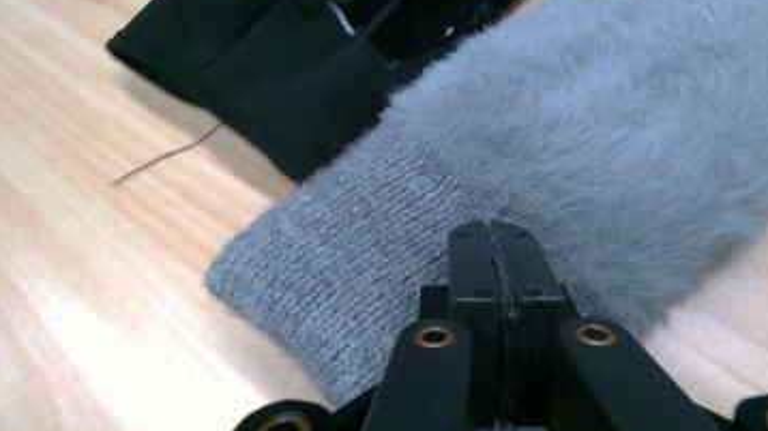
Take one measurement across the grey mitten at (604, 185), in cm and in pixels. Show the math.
Actual size ≈ 10.3 cm
Opposite edges: (476, 39), (695, 289)
Size in the image = √((695 - 476)² + (289 - 39)²) = 332 px
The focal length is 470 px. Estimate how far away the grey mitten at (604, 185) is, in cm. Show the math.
Depth = focal length × actual size / size in the image = 470 × 10.3 / 332 = 14.6 cm
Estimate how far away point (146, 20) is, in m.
0.155
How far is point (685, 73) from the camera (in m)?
0.149
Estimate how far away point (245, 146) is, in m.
0.156
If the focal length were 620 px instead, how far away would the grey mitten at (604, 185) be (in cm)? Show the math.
Depth = focal length × actual size / size in the image = 620 × 10.3 / 332 = 19.2 cm
